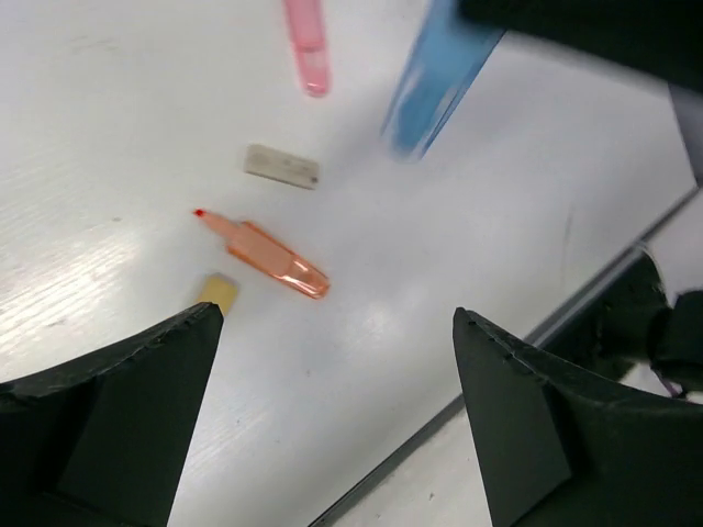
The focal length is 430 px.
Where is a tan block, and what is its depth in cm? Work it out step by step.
Position in the image: (218, 291)
Edge pixels: (203, 285), (234, 301)
Apparent size = sqrt((234 - 203)^2 + (301 - 285)^2) = 35 px
Actual size ≈ 2.4 cm
Distance = focal length * actual size / apparent size = 430 * 2.4 / 35 = 29.5 cm
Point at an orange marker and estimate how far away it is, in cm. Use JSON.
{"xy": [264, 255], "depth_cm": 31.7}
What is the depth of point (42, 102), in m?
0.27
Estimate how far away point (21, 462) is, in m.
0.06
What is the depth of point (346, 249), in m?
0.36
